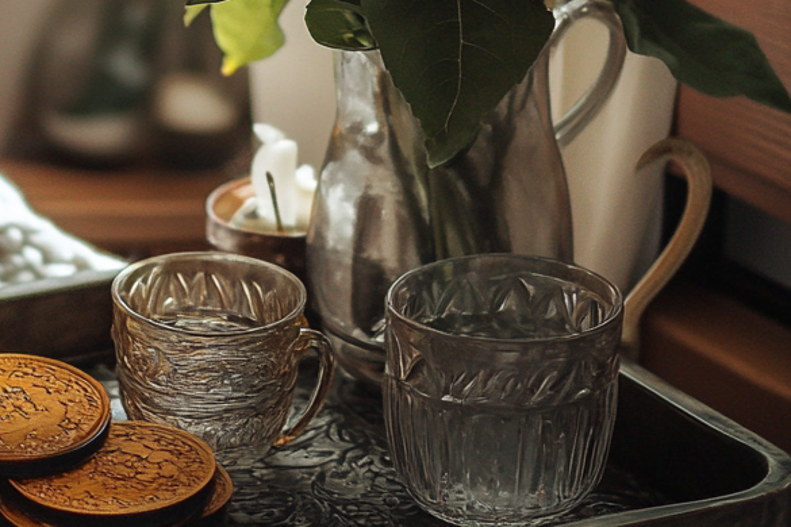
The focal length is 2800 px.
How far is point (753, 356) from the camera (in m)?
1.362
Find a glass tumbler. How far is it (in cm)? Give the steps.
Pixel: (503, 388)
Edge pixels: (488, 526), (510, 253)
Apparent span = √((510 - 488)² + (526 - 253)²) = 274 px
True span ≈ 10.3 cm
Distance from the camera = focal length · true span / apparent span = 2800 · 10.3 / 274 = 105.3 cm
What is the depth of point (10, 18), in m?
1.992
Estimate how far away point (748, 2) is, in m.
1.314
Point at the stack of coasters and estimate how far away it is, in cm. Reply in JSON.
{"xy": [72, 466], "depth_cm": 106.5}
